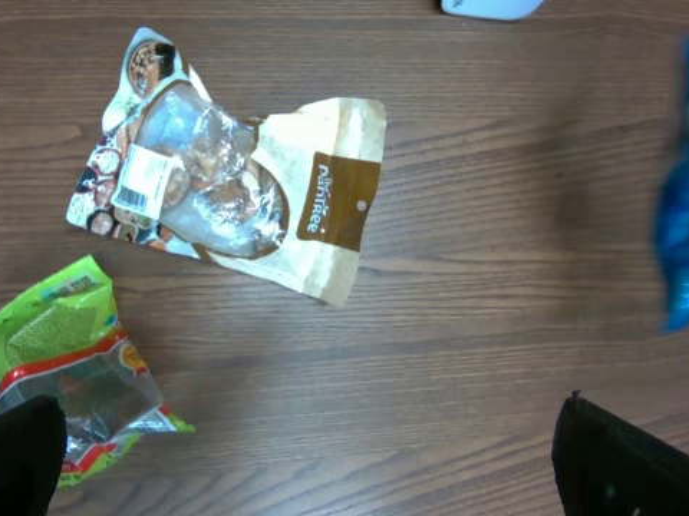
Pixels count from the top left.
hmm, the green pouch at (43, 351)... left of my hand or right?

The green pouch at (43, 351)? left.

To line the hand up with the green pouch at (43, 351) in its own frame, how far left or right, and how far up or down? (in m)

The gripper should go 0.171 metres left and 0.117 metres down.

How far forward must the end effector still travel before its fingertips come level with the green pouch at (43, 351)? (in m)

About 0.176 metres along the axis.

